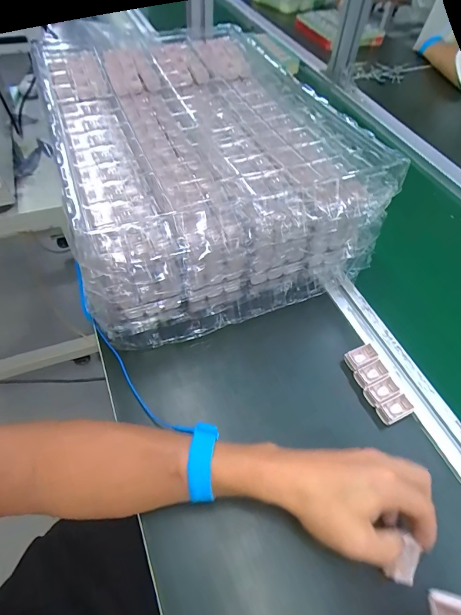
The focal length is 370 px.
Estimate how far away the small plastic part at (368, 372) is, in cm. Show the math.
Opposite edges: (356, 382), (384, 365)
Physical span ≈ 3.6 cm
Span in the image = √((384 − 356)² + (382 − 365)²) = 33 px
Depth = focal length × physical span ÷ span in the image = 370 × 3.6 ÷ 33 = 40.4 cm
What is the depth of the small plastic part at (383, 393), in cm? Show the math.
Opposite edges: (366, 400), (395, 383)
Physical span ≈ 3.6 cm
Span in the image = √((395 − 366)² + (400 − 383)²) = 34 px
Depth = focal length × physical span ÷ span in the image = 370 × 3.6 ÷ 34 = 39.2 cm
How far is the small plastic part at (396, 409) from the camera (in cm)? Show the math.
Opposite edges: (379, 417), (409, 401)
Physical span ≈ 3.7 cm
Span in the image = √((409 − 379)² + (417 − 401)²) = 34 px
Depth = focal length × physical span ÷ span in the image = 370 × 3.7 ÷ 34 = 40.3 cm
